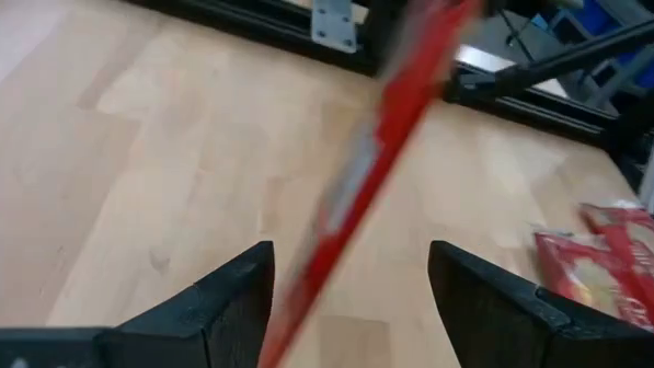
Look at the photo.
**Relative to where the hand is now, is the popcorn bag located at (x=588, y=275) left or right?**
Right.

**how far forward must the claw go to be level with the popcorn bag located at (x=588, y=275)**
16.3 centimetres.

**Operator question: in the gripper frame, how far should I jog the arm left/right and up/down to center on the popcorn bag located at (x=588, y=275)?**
Right: 21.5 centimetres, then down: 10.6 centimetres.

